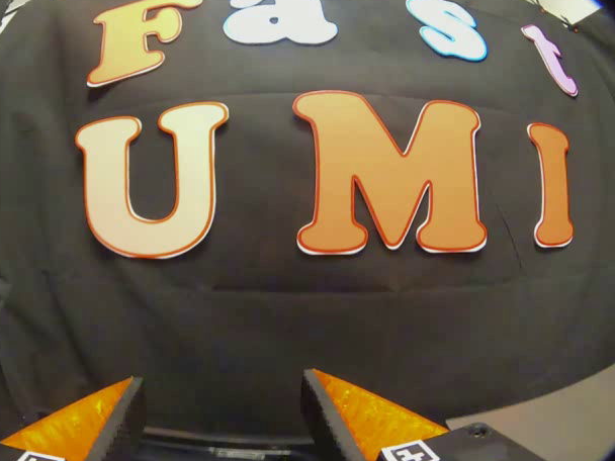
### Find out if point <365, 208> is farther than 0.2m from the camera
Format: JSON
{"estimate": true}

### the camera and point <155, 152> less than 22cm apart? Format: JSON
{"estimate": false}

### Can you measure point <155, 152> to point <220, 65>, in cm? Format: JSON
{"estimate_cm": 23.6}

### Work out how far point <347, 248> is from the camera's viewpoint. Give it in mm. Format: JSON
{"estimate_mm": 539}

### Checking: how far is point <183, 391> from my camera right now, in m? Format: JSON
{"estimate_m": 0.539}

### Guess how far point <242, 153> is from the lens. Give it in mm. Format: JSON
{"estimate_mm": 537}

